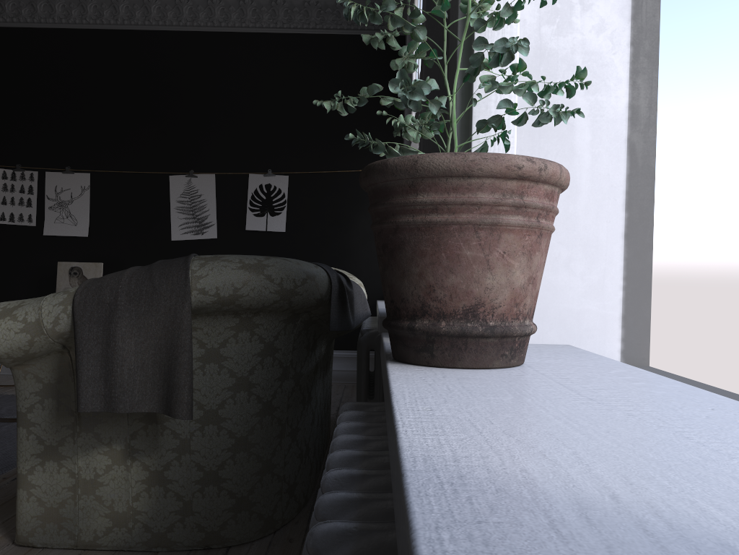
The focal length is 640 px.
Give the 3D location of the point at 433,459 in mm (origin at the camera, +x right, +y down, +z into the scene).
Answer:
(51, 136, 516)

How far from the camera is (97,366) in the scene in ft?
7.11

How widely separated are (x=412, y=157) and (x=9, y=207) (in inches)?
263

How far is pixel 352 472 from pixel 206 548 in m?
1.93

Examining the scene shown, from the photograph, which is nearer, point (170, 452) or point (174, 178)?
point (170, 452)

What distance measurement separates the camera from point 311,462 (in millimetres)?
3053

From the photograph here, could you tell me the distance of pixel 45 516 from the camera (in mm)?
2426

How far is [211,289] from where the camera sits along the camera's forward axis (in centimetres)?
223

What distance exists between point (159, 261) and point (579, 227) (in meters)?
1.48

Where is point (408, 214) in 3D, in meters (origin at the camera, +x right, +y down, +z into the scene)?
(0.06, -0.12, 1.04)

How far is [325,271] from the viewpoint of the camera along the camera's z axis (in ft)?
8.54

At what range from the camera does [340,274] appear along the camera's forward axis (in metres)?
2.77

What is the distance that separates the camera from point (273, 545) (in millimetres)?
2520

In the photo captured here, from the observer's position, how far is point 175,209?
650cm

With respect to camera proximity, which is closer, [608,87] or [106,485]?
[608,87]

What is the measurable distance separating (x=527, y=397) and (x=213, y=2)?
6.59 meters

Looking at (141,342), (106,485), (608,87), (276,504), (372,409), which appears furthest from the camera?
(276,504)

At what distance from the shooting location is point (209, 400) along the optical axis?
2.44 meters

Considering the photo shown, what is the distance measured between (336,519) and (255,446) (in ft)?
6.26

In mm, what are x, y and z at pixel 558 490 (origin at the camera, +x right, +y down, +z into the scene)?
(132, 139, 446)

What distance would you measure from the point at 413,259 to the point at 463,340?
6.1 inches

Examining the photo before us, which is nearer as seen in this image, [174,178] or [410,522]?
[410,522]

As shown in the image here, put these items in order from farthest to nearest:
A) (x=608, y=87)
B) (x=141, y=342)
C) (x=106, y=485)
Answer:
(x=106, y=485)
(x=141, y=342)
(x=608, y=87)
